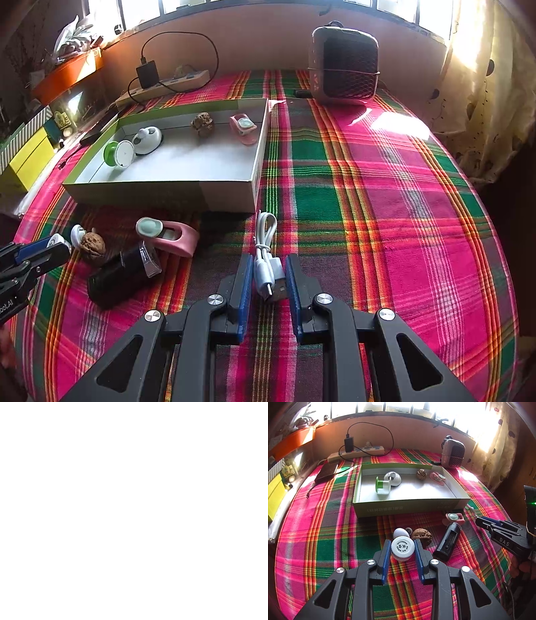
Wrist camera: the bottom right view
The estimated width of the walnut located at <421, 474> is 1.1 in.
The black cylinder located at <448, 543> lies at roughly 5.4 in from the camera.
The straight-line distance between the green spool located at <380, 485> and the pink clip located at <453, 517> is 6.0 in.
